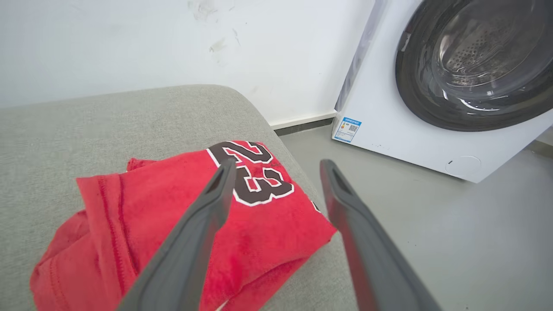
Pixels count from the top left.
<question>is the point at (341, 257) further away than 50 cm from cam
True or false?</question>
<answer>False</answer>
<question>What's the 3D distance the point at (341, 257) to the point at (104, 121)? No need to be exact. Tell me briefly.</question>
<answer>It comes to 36 cm.</answer>
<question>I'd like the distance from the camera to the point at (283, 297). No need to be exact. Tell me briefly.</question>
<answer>About 18 cm from the camera.</answer>
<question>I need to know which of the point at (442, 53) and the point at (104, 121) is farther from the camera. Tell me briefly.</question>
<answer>It would be the point at (442, 53).</answer>
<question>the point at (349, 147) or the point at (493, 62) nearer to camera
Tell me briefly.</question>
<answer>Going with the point at (493, 62).</answer>
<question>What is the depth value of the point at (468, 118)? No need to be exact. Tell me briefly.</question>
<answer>63 cm, roughly.</answer>
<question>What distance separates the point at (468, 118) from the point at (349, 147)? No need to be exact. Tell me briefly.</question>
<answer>Estimated: 40 cm.</answer>
